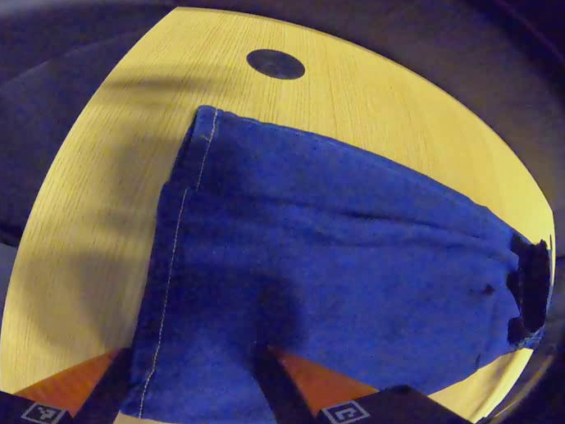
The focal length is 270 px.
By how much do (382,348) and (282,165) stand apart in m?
0.165

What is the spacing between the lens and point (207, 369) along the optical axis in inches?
4.75

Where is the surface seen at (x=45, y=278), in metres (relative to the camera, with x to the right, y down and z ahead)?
(-0.145, 0.046, 0.109)

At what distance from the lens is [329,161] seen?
0.190m

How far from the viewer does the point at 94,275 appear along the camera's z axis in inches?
4.80

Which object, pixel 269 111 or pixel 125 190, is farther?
pixel 269 111

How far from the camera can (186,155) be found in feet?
0.533

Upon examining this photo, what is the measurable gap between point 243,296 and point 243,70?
0.698ft

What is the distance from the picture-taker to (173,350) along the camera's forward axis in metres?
0.119

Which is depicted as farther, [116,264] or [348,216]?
[348,216]

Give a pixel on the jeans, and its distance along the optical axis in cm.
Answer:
[329, 245], 17.3 cm

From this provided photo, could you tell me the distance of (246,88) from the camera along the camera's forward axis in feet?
0.660

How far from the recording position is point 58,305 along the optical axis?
10.7 centimetres

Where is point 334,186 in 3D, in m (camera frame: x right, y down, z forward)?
(0.039, -0.021, 0.187)

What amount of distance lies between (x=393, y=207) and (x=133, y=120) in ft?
0.700

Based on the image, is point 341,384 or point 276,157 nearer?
point 341,384

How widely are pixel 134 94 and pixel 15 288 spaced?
194mm

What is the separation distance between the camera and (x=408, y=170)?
21.8 centimetres
